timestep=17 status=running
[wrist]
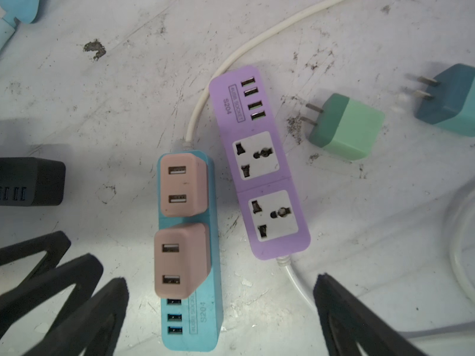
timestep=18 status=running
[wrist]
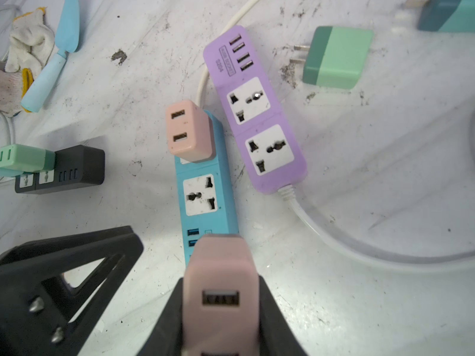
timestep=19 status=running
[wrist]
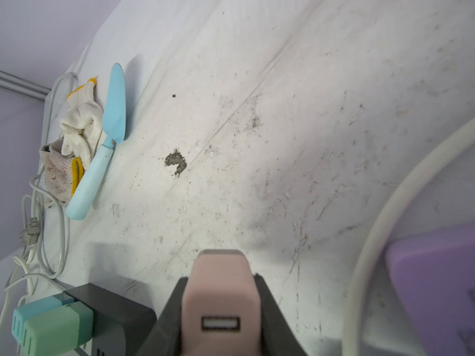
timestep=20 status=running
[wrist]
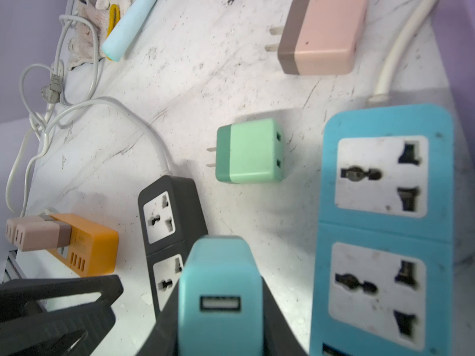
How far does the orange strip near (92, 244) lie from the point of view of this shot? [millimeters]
The depth is 217 millimeters.
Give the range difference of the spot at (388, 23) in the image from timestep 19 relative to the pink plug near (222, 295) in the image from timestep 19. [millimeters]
Approximately 50 millimeters.
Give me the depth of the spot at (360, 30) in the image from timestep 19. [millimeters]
Estimated at 122 millimeters.
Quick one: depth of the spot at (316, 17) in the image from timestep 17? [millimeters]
It's about 215 millimeters away.
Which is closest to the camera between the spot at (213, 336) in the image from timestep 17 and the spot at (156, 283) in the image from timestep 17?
I'd say the spot at (156, 283) in the image from timestep 17.
